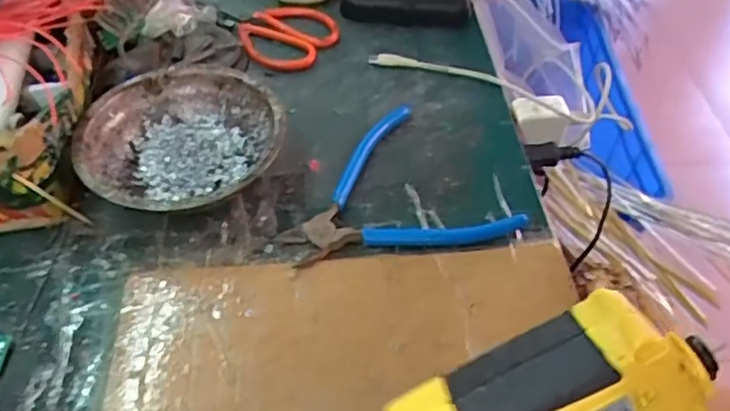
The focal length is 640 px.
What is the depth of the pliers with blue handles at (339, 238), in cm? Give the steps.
Endpoints: (409, 107), (285, 242)
Real span ≈ 11.5 cm
Span in the image = √((409 - 285)² + (242 - 107)²) = 183 px
Depth = focal length × real span / span in the image = 640 × 11.5 / 183 = 40.2 cm
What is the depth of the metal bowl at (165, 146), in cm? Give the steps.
Endpoints: (72, 136), (285, 136)
Real span ≈ 13.8 cm
Span in the image = 285 - 72 = 213 px
Depth = focal length × real span / span in the image = 640 × 13.8 / 213 = 41.5 cm
